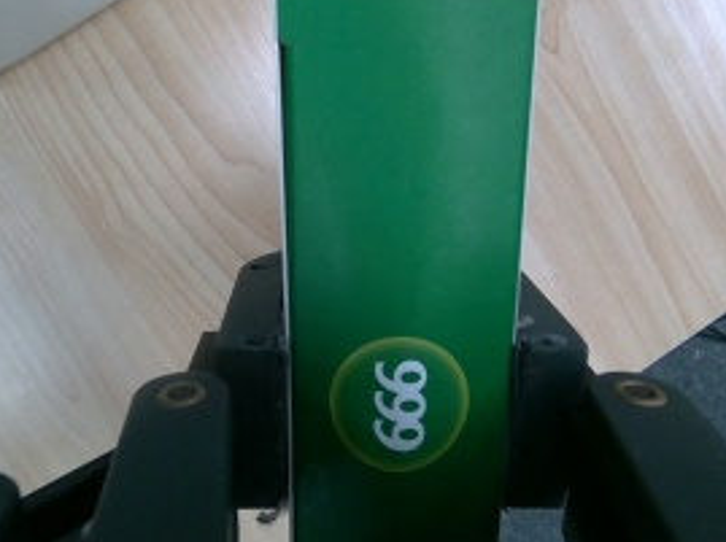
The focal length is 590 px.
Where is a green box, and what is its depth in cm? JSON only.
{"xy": [406, 52], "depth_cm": 6.9}
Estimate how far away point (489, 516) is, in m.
0.082
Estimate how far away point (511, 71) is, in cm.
6.9
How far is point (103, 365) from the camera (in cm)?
27.8
